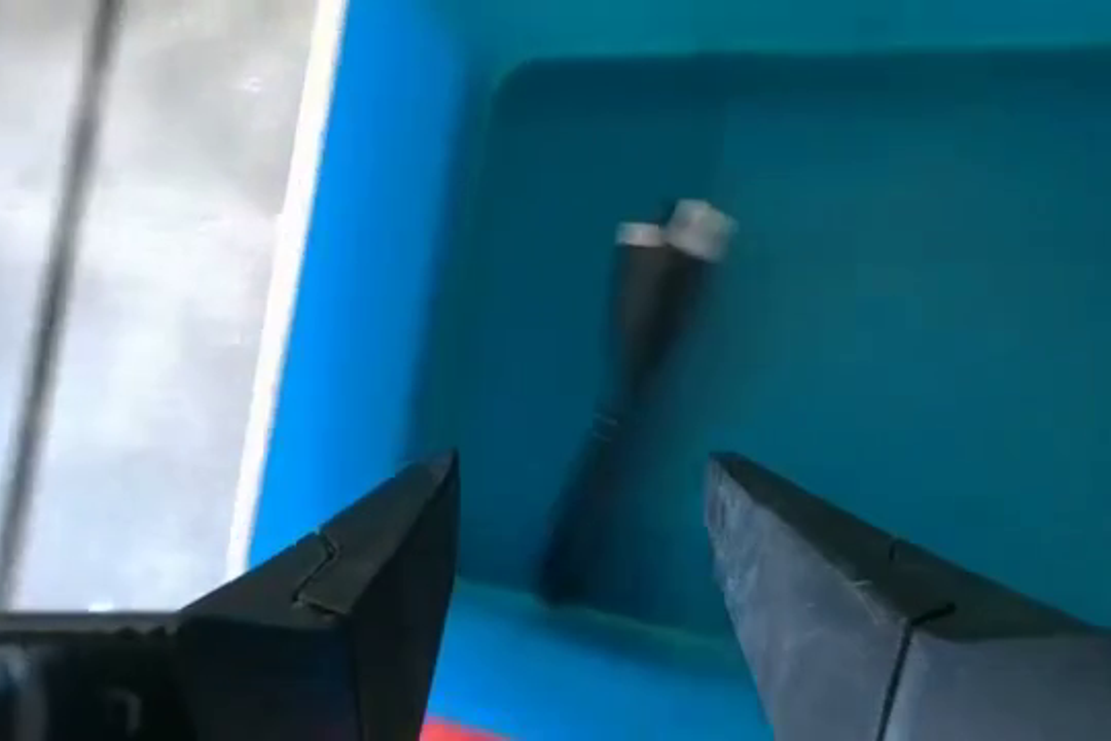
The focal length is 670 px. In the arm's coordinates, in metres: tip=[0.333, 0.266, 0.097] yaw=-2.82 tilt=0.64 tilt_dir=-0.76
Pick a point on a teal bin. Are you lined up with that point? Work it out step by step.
Teal bin: at (930, 353)
Spot straight below the gripper: (665, 502)
Error right in the image ≈ 0.068 m
Error up in the image ≈ 0.036 m
Image right, in the arm's axes = (cos(yaw), sin(yaw)) = (cos(-2.82), sin(-2.82)) = (-0.949, -0.316)
Image up, in the arm's axes = (-sin(yaw), cos(yaw)) = (0.316, -0.949)
Move = error right * image right + error up * image up = 0.068 * (-0.949, -0.316) + 0.036 * (0.316, -0.949) = (-0.053, -0.056) m
New position = tip + move = (0.333, 0.266) + (-0.053, -0.056) = (0.280, 0.210) m
Distance to move = sqrt((-0.053)^2 + (-0.056)^2) = 0.077 m
Lined up (within 0.02 m)? 0.077 >= 0.02, so no
